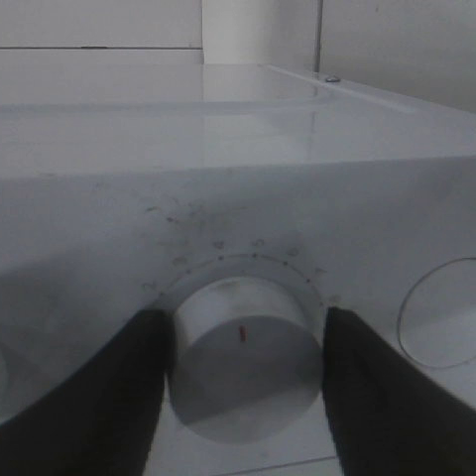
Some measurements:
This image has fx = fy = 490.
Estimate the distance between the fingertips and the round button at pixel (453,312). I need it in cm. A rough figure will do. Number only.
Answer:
6
